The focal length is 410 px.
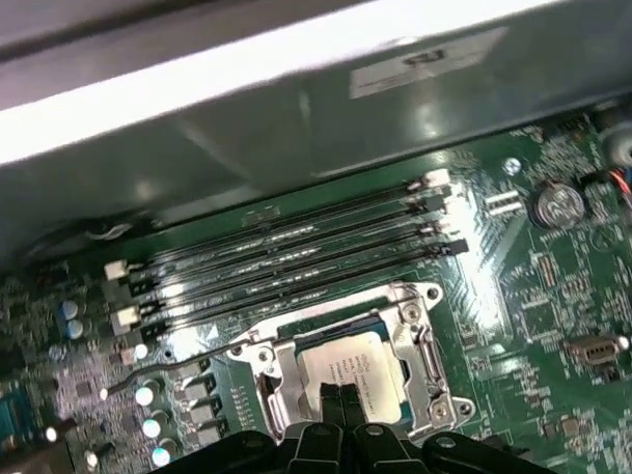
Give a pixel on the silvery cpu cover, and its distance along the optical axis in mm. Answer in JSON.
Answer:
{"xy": [424, 343], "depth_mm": 184}

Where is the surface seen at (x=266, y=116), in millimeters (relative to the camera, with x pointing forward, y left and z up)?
(90, 11, 26)

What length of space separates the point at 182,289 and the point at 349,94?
0.133m

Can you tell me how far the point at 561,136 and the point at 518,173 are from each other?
0.089 feet

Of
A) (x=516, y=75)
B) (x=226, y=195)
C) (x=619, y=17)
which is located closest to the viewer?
(x=619, y=17)

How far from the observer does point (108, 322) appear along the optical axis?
19.1 cm

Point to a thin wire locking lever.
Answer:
(203, 356)

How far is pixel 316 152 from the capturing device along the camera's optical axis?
14.1 centimetres

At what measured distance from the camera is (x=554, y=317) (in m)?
0.190

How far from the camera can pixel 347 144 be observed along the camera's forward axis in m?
0.141

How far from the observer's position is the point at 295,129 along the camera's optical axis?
0.348 ft

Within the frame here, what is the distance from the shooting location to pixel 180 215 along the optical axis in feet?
0.611

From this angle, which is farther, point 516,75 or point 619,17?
point 516,75

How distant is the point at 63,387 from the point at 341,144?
17.1 cm

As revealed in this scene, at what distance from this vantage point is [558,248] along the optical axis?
19.0 centimetres

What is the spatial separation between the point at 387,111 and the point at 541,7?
0.046 m

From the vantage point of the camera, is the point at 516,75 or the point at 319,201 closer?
the point at 516,75

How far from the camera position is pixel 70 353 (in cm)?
19.1

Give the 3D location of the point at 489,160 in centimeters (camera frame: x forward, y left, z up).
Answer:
(19.2, -8.1, 3.6)
